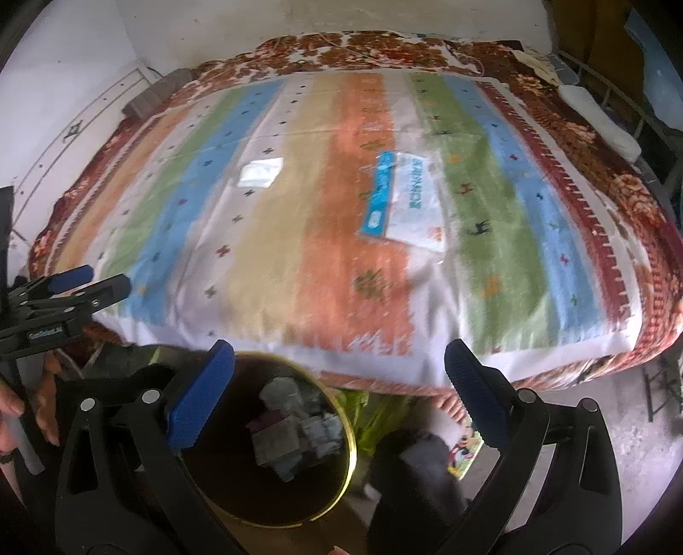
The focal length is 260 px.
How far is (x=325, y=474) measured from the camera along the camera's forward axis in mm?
315

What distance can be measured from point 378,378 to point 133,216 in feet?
1.799

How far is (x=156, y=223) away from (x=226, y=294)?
0.249 metres

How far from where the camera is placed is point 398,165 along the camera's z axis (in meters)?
0.372

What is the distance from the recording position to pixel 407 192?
0.349 metres

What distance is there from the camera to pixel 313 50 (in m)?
0.786

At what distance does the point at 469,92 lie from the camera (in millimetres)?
545

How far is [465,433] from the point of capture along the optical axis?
16.63 inches

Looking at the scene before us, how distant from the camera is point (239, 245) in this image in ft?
1.073

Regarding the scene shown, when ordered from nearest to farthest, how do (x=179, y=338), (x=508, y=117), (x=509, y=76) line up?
(x=179, y=338)
(x=508, y=117)
(x=509, y=76)

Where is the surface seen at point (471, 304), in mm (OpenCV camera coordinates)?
(147, 38, 265)

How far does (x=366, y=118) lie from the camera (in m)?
0.478

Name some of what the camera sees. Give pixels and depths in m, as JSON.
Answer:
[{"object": "larger white-and-blue plastic wrapper", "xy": [406, 197], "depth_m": 0.345}, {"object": "striped bedspread", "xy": [278, 265], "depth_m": 0.305}, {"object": "dark trash bin", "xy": [348, 452], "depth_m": 0.237}, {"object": "small white folded packet", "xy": [261, 172], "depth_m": 0.395}]

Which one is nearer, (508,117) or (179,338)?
(179,338)

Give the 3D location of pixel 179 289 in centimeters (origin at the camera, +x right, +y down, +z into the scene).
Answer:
(-21.5, 2.6, 30.7)

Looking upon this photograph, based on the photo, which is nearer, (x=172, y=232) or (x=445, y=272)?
(x=445, y=272)

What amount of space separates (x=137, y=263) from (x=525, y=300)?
569 millimetres

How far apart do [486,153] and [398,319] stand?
14.04 inches
